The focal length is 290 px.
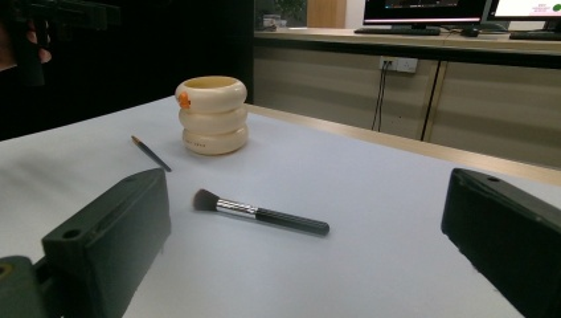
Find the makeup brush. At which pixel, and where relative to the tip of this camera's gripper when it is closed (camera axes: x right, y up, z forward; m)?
(261,213), offset (-0.028, -0.049, 0.178)

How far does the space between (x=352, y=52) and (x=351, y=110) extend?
50.7 cm

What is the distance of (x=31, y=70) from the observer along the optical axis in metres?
0.355

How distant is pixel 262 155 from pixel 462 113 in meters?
1.284

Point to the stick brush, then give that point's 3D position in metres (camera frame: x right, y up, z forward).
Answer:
[150,154], at (-0.193, 0.006, 0.426)

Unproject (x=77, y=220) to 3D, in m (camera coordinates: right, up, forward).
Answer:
(-0.041, -0.013, 0.058)

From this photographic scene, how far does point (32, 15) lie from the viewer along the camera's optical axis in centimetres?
29.1

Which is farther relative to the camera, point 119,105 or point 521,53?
point 119,105

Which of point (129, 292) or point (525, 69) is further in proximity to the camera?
point (525, 69)

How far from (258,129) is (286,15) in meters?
2.088

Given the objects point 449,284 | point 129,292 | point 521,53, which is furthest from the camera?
point 521,53

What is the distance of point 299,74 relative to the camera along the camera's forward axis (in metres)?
1.669

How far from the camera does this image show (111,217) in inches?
2.39

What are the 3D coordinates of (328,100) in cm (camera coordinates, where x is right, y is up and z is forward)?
(27.6, 33.2, 163.8)

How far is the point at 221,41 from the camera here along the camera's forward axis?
1.367 meters

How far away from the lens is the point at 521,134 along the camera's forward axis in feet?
4.106

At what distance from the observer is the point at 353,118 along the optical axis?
63.25 inches

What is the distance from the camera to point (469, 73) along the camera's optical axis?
4.142 ft

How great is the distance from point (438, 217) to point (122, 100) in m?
1.066
